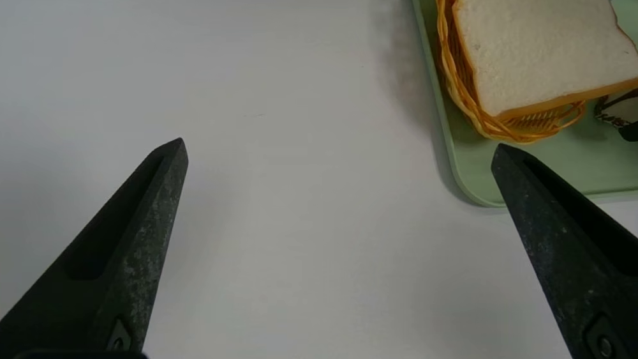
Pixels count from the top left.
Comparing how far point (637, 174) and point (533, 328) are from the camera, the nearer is point (533, 328).
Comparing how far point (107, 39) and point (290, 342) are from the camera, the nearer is point (290, 342).
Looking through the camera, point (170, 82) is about 32 cm away.
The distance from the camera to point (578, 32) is 29 cm.
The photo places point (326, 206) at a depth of 31 cm.
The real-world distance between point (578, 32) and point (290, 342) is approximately 29 cm.
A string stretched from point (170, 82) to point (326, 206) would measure 16 cm.
